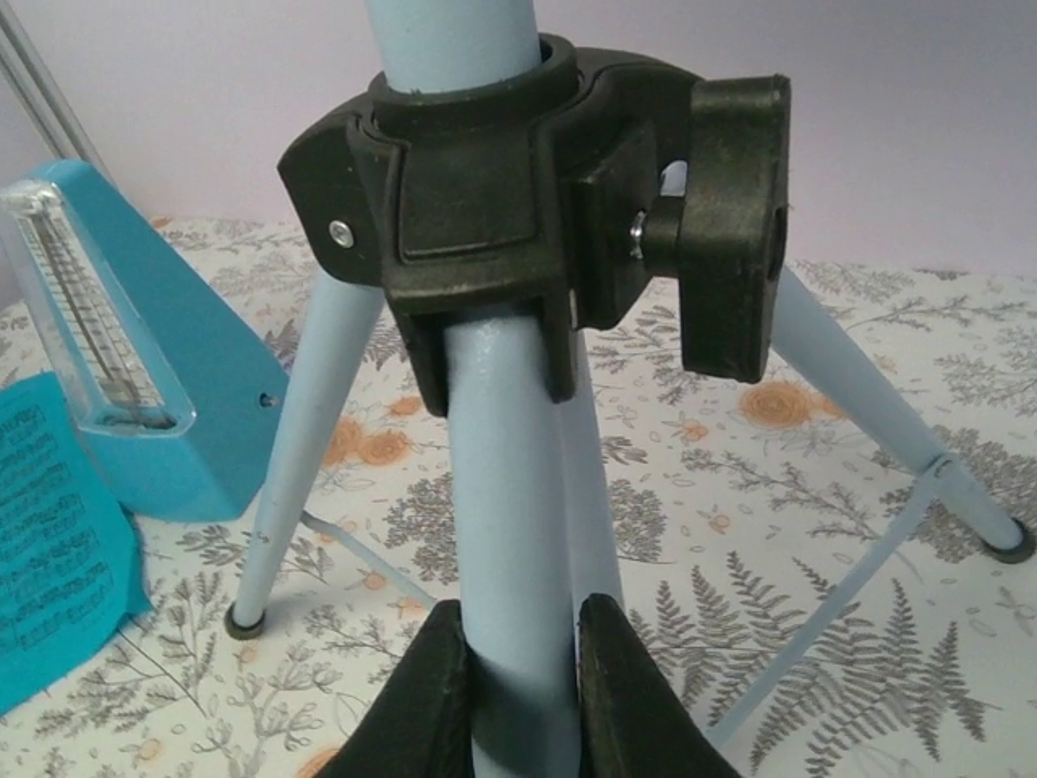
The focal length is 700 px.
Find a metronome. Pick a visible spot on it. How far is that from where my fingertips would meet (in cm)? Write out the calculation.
Where the fingertips would meet: at (535, 642), depth ≈ 9.5 cm
Metronome: at (172, 376), depth ≈ 37.7 cm
Forward = object depth − fingertip depth = 37.7 − 9.5 = 28.2 cm
Right of the fingertips ≈ -19.2 cm
Down from the fingertips ≈ -4.4 cm
Total distance = √(forward² + right² + down²) = √(28.2² + (-19.2)² + (-4.4)²) = 34.4 cm
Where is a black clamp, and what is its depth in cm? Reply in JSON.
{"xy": [477, 201], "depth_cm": 7.9}
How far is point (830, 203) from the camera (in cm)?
48.1
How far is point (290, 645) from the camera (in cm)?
34.4
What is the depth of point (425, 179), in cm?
8.3
